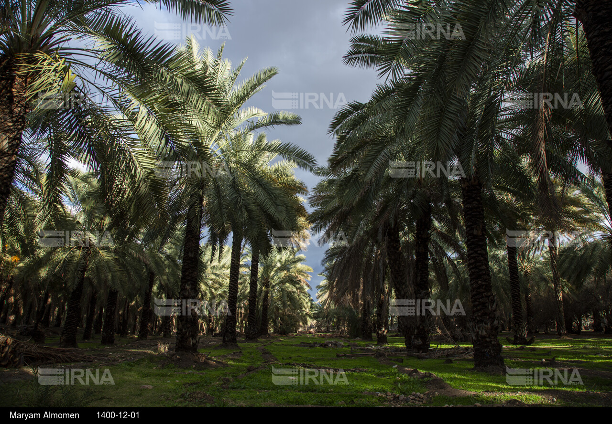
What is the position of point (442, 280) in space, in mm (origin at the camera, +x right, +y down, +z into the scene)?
(7140, 3626, 17578)

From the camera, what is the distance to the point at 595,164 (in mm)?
8508

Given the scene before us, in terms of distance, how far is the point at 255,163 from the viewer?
1456cm

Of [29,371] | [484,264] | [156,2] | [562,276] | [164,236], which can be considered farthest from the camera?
[562,276]

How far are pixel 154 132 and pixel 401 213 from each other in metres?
11.9

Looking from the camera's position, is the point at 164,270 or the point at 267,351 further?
the point at 164,270

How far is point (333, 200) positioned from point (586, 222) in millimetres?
13811

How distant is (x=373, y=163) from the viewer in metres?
9.26

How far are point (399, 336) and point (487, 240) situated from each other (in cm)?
2573

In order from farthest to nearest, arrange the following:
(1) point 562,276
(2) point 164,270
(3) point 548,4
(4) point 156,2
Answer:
(1) point 562,276
(2) point 164,270
(4) point 156,2
(3) point 548,4

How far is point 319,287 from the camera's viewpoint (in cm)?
4794

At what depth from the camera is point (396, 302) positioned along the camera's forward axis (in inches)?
611

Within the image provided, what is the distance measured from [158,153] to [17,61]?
103 inches

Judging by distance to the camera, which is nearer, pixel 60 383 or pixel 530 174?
pixel 60 383

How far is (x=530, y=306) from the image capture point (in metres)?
22.7

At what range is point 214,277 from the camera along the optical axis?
36375 millimetres

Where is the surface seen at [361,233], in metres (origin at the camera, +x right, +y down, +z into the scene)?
(2.91, 1.14, 17.48)

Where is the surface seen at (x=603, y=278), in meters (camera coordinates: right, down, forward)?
(21.37, 4.79, 24.05)

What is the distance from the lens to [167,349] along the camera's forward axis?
1466 cm

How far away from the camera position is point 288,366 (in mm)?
10273

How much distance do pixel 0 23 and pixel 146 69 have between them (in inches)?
89.8

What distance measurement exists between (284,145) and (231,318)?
32.5ft

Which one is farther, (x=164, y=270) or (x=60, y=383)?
(x=164, y=270)
